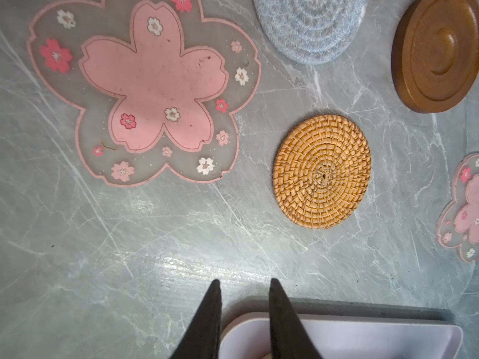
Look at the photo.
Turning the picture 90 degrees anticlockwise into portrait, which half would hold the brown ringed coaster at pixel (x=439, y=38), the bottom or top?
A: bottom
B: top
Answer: B: top
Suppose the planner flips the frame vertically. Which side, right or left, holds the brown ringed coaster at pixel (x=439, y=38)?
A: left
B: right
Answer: B: right
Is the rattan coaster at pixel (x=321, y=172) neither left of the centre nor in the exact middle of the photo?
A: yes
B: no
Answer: A: yes
